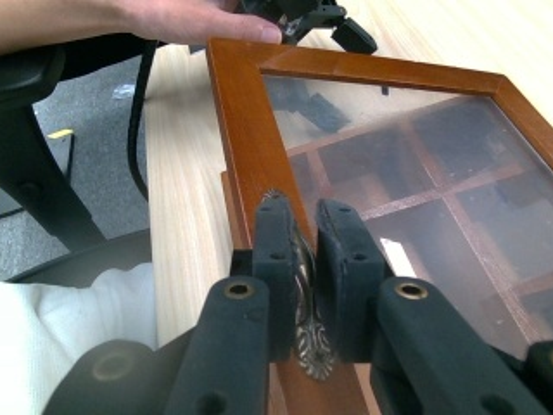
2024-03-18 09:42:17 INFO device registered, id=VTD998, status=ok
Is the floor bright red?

No, it's grey.

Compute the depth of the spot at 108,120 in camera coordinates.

Approximately 147.3 centimetres.

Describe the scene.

Two dark gripper fingers are positioned around an ornate metal piece on a brown wooden box with a clear top and divided compartments. The box sits on a light wood-grain table, with a person's hand near its far corner. Grey flooring and some white fabric are visible on the left.

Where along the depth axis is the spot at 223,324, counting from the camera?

Approximately 6.1 centimetres.

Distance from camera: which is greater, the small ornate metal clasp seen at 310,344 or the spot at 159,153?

The spot at 159,153.

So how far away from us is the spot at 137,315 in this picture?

Approximately 34.4 centimetres.

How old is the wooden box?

I can't tell the box's age from a photo.

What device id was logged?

The logged device id is VTD998.

